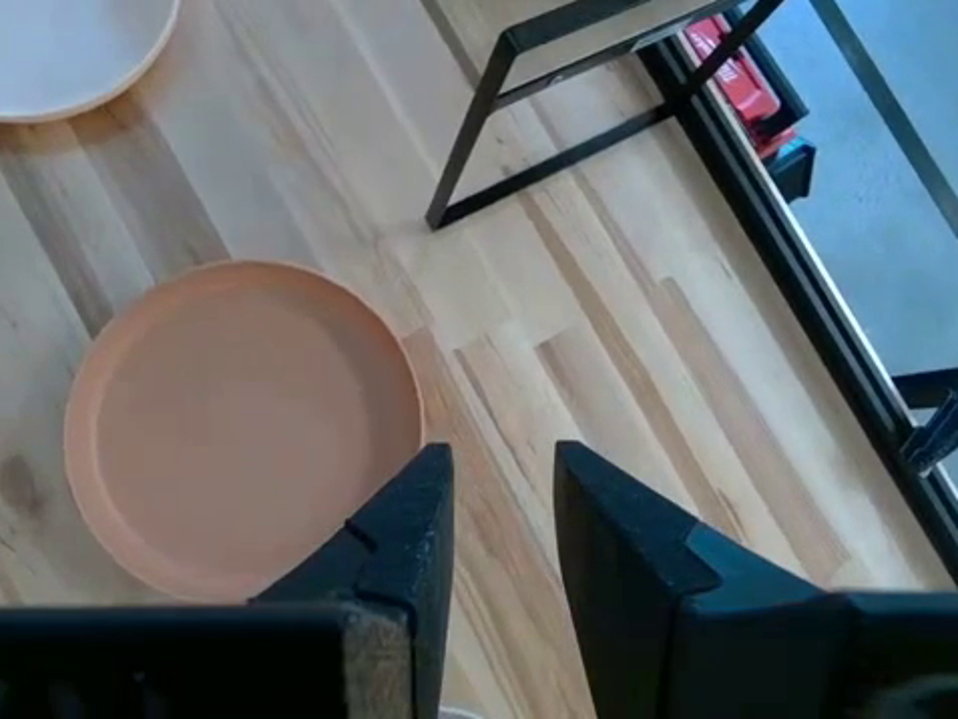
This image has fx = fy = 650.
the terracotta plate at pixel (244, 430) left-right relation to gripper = left
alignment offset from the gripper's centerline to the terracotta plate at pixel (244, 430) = left: 12.5 centimeters; down: 11.1 centimeters
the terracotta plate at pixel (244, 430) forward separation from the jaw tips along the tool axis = 23.3 centimeters
